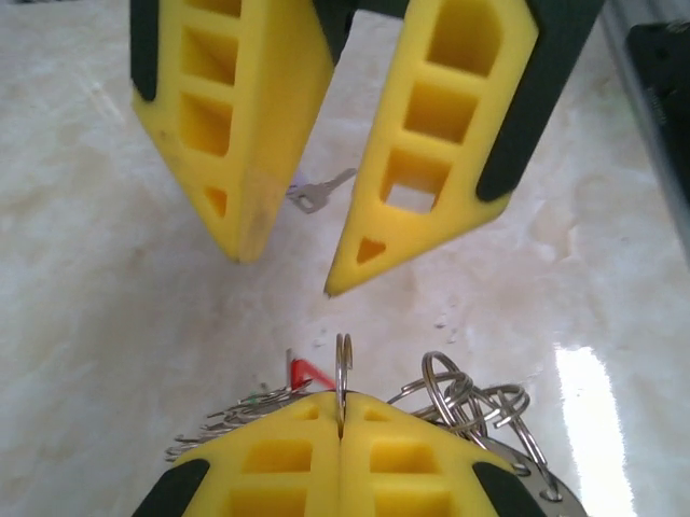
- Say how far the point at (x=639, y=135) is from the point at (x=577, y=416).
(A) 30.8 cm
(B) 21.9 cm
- (B)
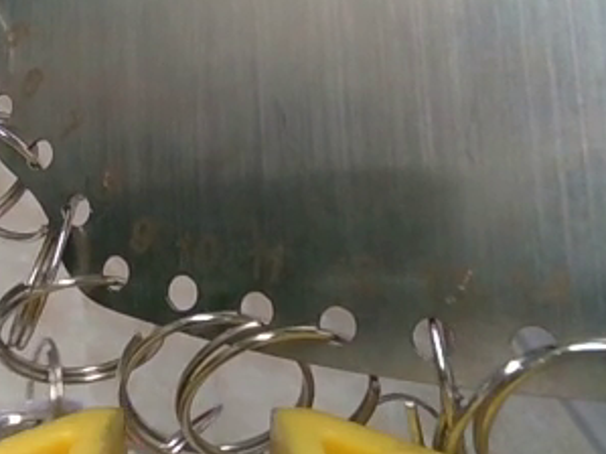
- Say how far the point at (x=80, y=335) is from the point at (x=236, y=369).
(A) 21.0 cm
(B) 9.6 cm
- (B)
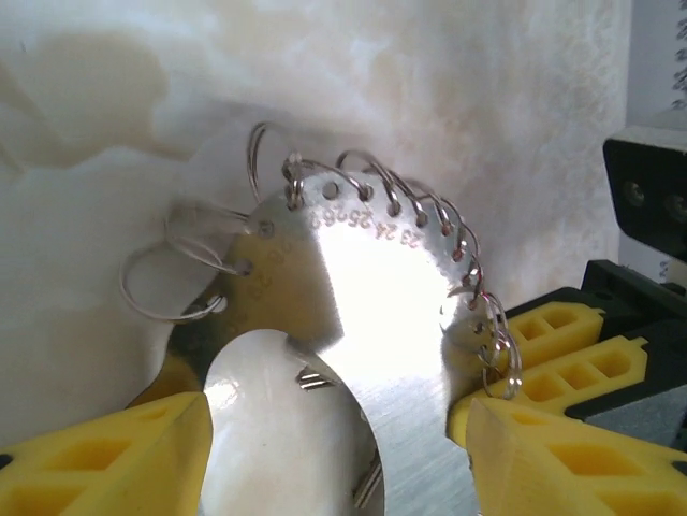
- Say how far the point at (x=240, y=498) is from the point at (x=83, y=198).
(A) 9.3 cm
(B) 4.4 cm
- (A)
